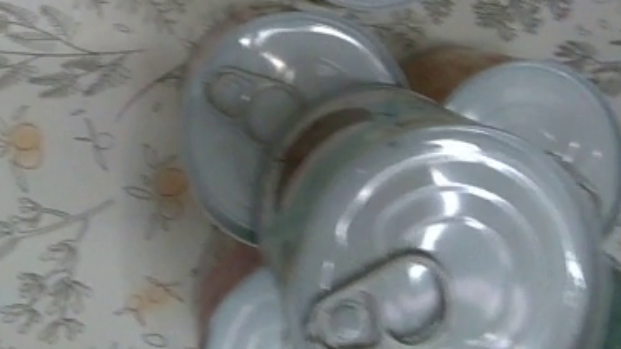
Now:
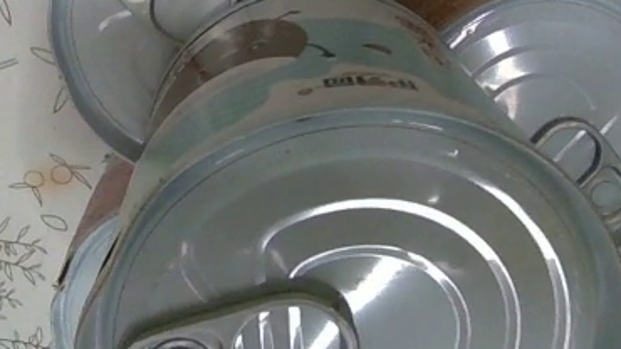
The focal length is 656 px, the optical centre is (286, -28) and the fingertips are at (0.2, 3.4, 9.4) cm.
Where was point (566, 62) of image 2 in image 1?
[531, 114]
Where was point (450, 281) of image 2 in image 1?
[494, 230]
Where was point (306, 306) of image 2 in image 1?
[415, 260]
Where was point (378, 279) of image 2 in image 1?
[451, 236]
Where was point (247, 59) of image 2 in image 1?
[338, 128]
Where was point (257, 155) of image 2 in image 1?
[370, 171]
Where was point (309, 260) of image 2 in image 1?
[409, 232]
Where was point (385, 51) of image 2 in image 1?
[420, 109]
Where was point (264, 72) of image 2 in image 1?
[356, 130]
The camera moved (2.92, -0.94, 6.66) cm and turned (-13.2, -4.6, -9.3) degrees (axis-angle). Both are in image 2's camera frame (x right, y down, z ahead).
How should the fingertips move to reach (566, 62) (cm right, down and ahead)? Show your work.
Match in image 1: (531, 114)
Lens distortion: small
Corrected for the turn = (531, 114) rotated by (13.2, 4.6, 9.3) degrees = (570, 5)
Parallax in y = 5 − 62 = -57 px
Pixels from centre = 5 − (-28) = 33 px
Depth = (focal length × move down − pixels from centre × move ahead) / parallax = (656 × (-0.94) − 33 × 6.66) / (-57) = (-616.64 − 219.78) / (-57) = -836.42 / (-57) = 14.7 cm
Right of the camera = (x − centre x) × depth / focal length = (566 − 286) × 14.7 / 656 = 6.3 cm
Down from the camera = (y − centre y) × depth / focal length = (62 − (-28)) × 14.7 / 656 = 2.0 cm
Offset = (right, down, depth) − fingertips = (6.3, 2.0, 14.7) − (0.2, 3.4, 9.4) = (6.1, -1.4, 5.3) cm
Between the fingers? no
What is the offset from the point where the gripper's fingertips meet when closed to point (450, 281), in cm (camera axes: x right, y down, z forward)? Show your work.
Match in image 1: (494, 230)
Lens distortion: small
Corrected for the turn = (494, 230) rotated by (13.2, 4.6, 9.3) degrees = (506, 105)
Parallax in y = 105 − 281 = -176 px
Pixels from centre = 105 − (-28) = 133 px
Depth = (focal length × move down − pixels from centre × move ahead) / parallax = (656 × (-0.94) − 133 × 6.66) / (-176) = (-616.64 − 885.78) / (-176) = -1502.42 / (-176) = 8.5 cm
Right of the camera = (x − centre x) × depth / focal length = (450 − 286) × 8.5 / 656 = 2.1 cm
Down from the camera = (y − centre y) × depth / focal length = (281 − (-28)) × 8.5 / 656 = 4.0 cm
Offset = (right, down, depth) − fingertips = (2.1, 4.0, 8.5) − (0.2, 3.4, 9.4) = (1.9, 0.6, -0.9) cm
Between the fingers? yes
